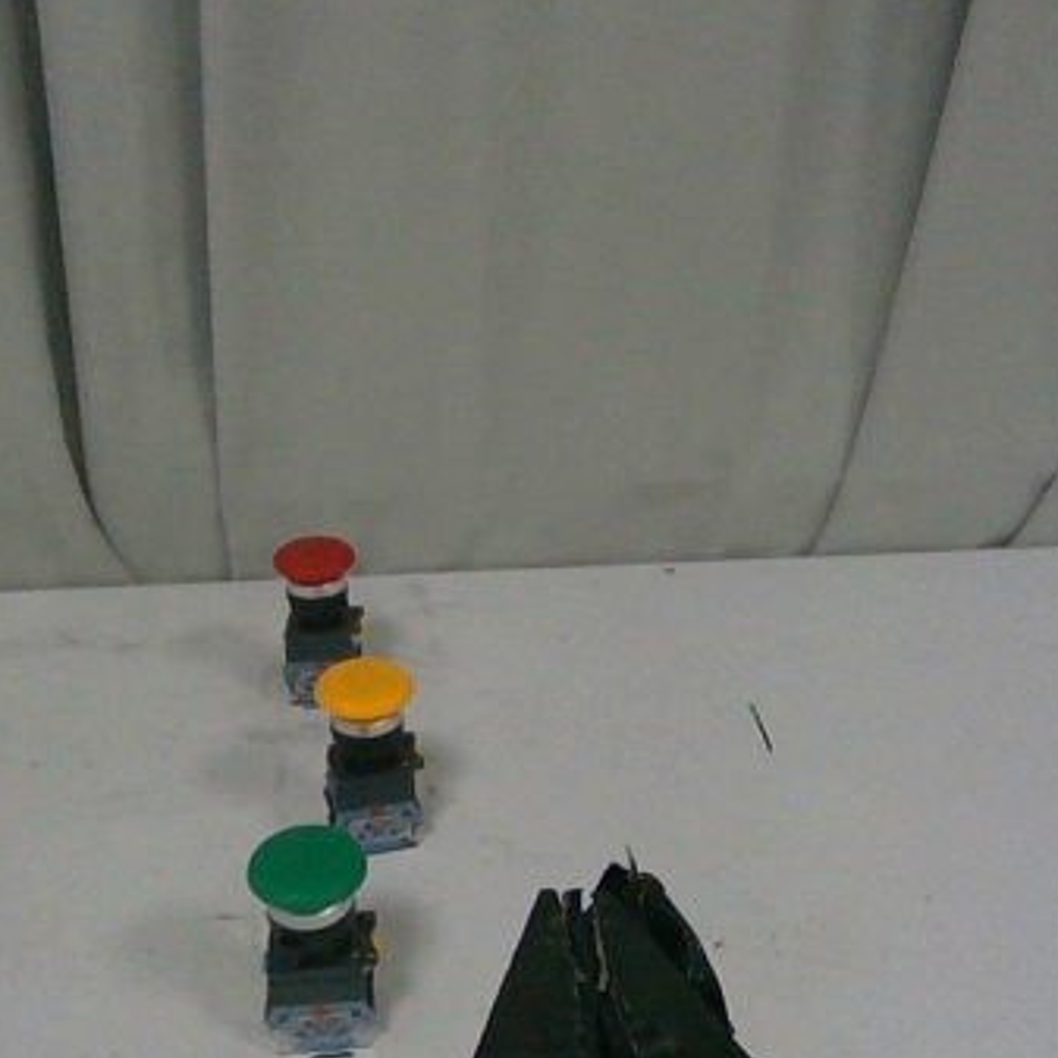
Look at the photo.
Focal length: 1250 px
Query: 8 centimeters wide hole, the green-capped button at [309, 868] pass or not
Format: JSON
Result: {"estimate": true}
